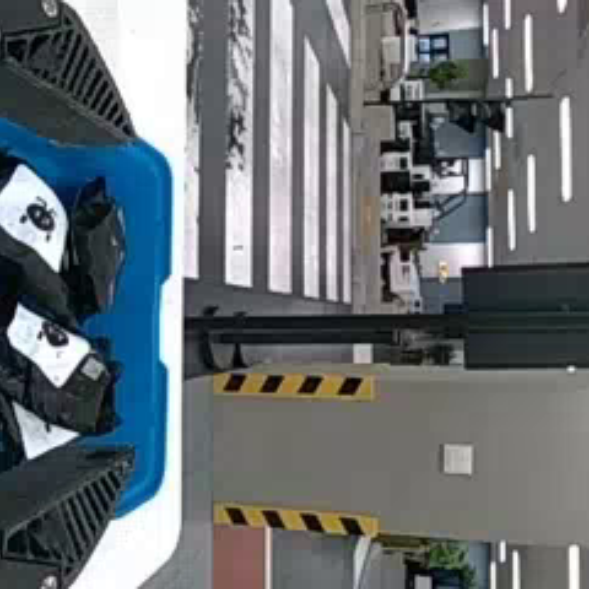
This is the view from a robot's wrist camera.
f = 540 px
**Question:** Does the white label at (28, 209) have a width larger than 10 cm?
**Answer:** No.

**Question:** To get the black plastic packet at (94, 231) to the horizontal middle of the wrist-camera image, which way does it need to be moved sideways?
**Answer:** right

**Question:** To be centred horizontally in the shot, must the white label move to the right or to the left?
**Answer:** right

